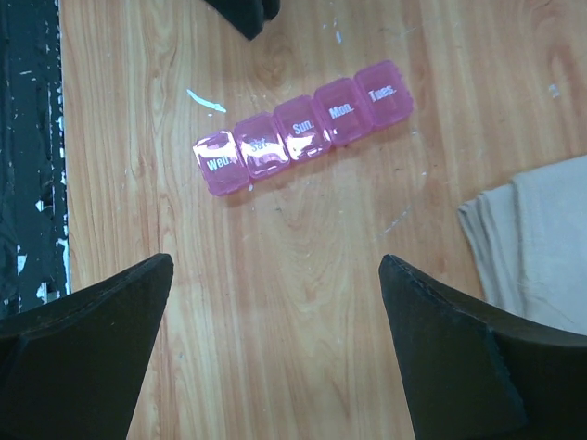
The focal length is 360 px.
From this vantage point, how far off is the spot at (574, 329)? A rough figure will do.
Maybe 0.20 metres.
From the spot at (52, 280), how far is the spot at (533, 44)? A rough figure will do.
Close to 0.38 metres.
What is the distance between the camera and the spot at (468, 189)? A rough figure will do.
Estimated at 0.24 metres.
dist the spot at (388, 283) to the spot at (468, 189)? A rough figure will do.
They're about 0.14 metres apart.
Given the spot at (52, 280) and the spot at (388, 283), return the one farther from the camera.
The more distant is the spot at (52, 280).
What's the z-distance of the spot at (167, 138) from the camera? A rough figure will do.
Approximately 0.26 metres.
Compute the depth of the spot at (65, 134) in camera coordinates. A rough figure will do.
Roughly 0.27 metres.
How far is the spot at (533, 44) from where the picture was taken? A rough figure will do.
Close to 0.25 metres.
